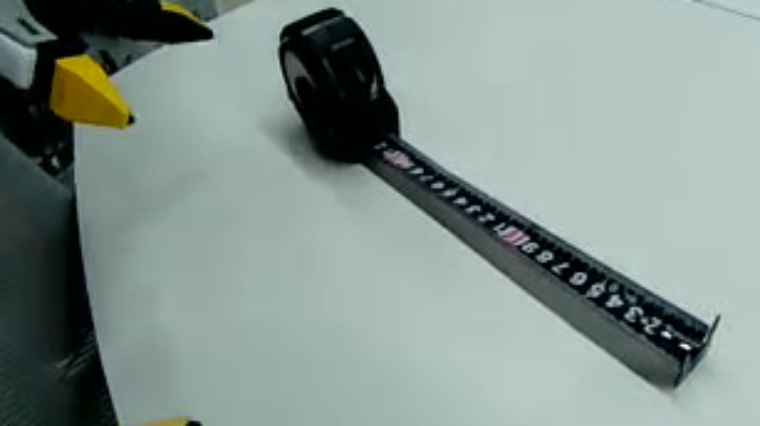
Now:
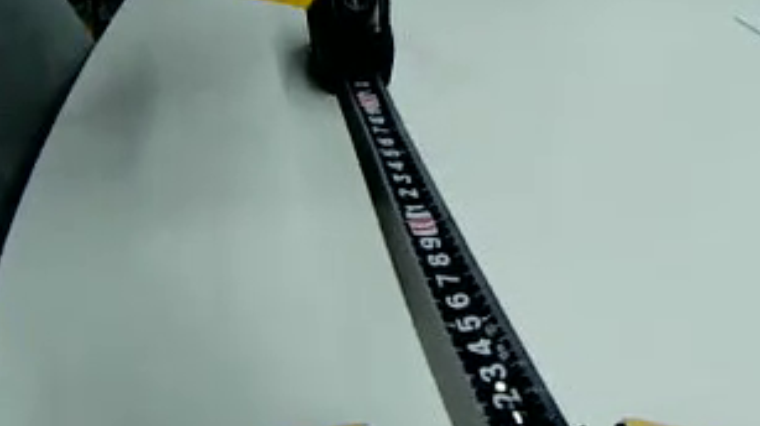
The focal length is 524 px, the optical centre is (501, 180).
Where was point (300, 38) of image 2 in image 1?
[290, 125]
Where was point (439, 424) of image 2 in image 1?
[609, 370]
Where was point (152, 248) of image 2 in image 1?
[282, 352]
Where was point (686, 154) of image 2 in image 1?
[661, 113]
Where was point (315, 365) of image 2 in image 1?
[494, 373]
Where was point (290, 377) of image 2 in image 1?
[481, 392]
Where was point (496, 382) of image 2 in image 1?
[639, 319]
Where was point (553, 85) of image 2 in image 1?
[530, 93]
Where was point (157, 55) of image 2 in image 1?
[152, 184]
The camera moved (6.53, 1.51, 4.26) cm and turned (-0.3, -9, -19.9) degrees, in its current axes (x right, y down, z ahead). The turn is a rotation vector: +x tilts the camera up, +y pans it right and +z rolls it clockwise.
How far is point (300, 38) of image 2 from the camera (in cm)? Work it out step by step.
Same point in image 1: (290, 125)
Lens distortion: too large to triangulate
Depth by eye ≈ 34.9 cm
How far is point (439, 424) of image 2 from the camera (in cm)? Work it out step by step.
Same point in image 1: (609, 370)
Lens distortion: too large to triangulate
Depth by eye ≈ 15.2 cm
